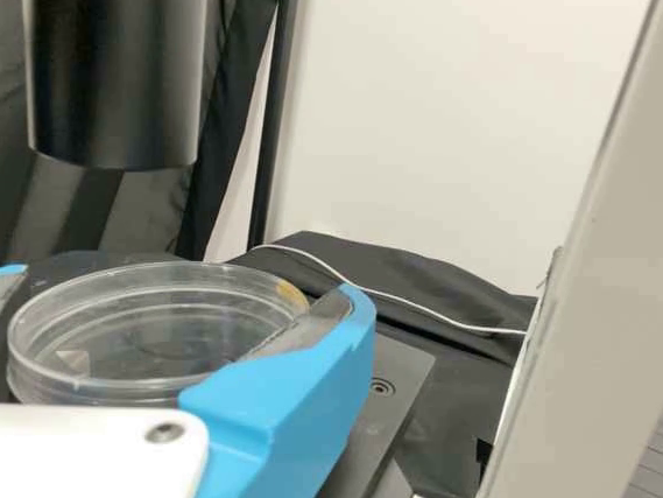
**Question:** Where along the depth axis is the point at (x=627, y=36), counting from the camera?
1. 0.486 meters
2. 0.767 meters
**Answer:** 2.

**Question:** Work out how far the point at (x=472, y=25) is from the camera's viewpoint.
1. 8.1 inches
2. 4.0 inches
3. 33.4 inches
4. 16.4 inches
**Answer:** 3.

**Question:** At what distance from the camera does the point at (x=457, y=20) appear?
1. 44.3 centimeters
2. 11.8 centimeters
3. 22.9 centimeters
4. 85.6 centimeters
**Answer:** 4.

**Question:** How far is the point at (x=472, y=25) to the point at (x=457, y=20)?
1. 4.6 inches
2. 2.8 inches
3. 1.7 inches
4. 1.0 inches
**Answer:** 4.

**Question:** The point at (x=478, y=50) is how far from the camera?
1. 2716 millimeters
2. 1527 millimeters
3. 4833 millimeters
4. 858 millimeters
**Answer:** 4.

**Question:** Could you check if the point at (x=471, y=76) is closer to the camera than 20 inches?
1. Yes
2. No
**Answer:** 2.

